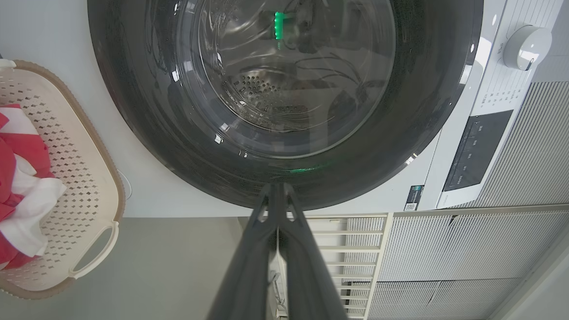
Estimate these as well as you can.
How far is the door at (286, 78) from where the picture was taken?
A. 0.247 m
B. 0.363 m
Answer: B
For this image, determine the depth of the spot at pixel (303, 41).
A. 0.852 m
B. 0.534 m
C. 0.335 m
Answer: C
Tell me how far into the scene the spot at pixel (477, 128) sits, measured from the camera.
A. 0.650 m
B. 0.360 m
Answer: B
Using depth, how far is the door at (286, 78) from the spot at pixel (220, 135)?
A. 0.138 m
B. 0.076 m
C. 0.042 m
D. 0.251 m
Answer: A
How far is it from the spot at pixel (477, 128) over to the spot at pixel (304, 171)?
A. 1.153 m
B. 0.266 m
C. 0.554 m
D. 2.401 m
Answer: B
In the actual world, the spot at pixel (324, 184) is how far from the spot at pixel (249, 32)?
A. 0.257 m
B. 0.455 m
Answer: A
Farther one, the spot at pixel (97, 148) or the spot at pixel (249, 32)?
A. the spot at pixel (97, 148)
B. the spot at pixel (249, 32)
Answer: A
